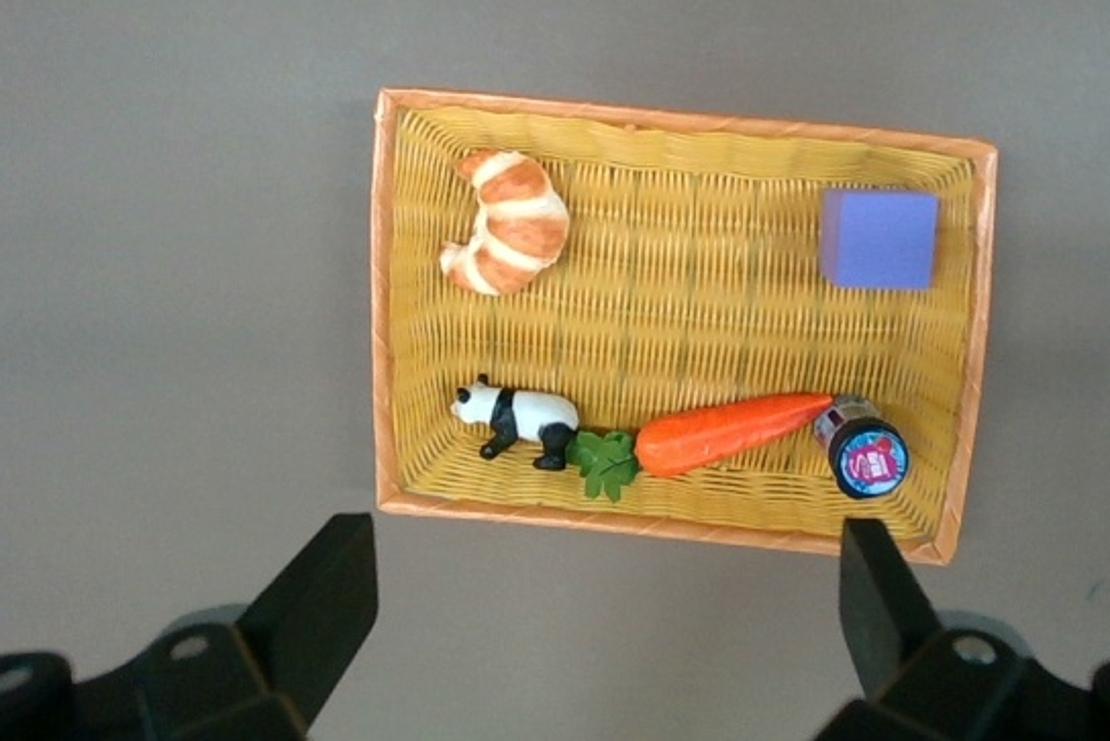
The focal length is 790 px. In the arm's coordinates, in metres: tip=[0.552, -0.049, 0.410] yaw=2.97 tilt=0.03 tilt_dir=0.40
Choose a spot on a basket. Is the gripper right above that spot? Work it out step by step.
Basket: pixel (684, 299)
Spot straight below the gripper: (656, 294)
Error right in the image ≈ 0.021 m
Error up in the image ≈ -0.003 m
Image right, in the arm's axes = (cos(yaw), sin(yaw)) = (cos(2.97), sin(2.97)) = (-0.985, 0.171)
Image up, in the arm's axes = (-sin(yaw), cos(yaw)) = (-0.171, -0.985)
Move = error right × image right + error up × image up = 0.021 × (-0.985, 0.171) + (-0.003) × (-0.171, -0.985) = (-0.020, 0.007) m
Target = tip + move = (0.552, -0.049) + (-0.020, 0.007) = (0.532, -0.042) m
Length of the move = √((-0.020)² + 0.007²) = 0.021 m
Lined up (within 0.02 m)? 0.021 ≥ 0.02, so no
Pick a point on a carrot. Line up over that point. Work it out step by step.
Carrot: pixel (676, 441)
Spot straight below the gripper: (656, 294)
Error right in the image ≈ 0.012 m
Error up in the image ≈ -0.100 m
Image right, in the arm's axes = (cos(yaw), sin(yaw)) = (cos(2.97), sin(2.97)) = (-0.985, 0.171)
Image up, in the arm's axes = (-sin(yaw), cos(yaw)) = (-0.171, -0.985)
Move = error right × image right + error up × image up = 0.012 × (-0.985, 0.171) + (-0.100) × (-0.171, -0.985) = (0.005, 0.101) m
Target = tip + move = (0.552, -0.049) + (0.005, 0.101) = (0.557, 0.052) m
Length of the move = √(0.005² + 0.101²) = 0.101 m
Lined up already (within 0.02 m)? 0.101 ≥ 0.02, so no
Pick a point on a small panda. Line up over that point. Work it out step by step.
Small panda: pixel (517, 415)
Spot straight below the gripper: (656, 294)
Error right in the image ≈ -0.099 m
Error up in the image ≈ -0.079 m
Image right, in the arm's axes = (cos(yaw), sin(yaw)) = (cos(2.97), sin(2.97)) = (-0.985, 0.171)
Image up, in the arm's axes = (-sin(yaw), cos(yaw)) = (-0.171, -0.985)
Move = error right × image right + error up × image up = -0.099 × (-0.985, 0.171) + (-0.079) × (-0.171, -0.985) = (0.111, 0.061) m
Target = tip + move = (0.552, -0.049) + (0.111, 0.061) = (0.663, 0.012) m
Length of the move = √(0.111² + 0.061²) = 0.127 m
Lined up already (within 0.02 m)? 0.127 ≥ 0.02, so no
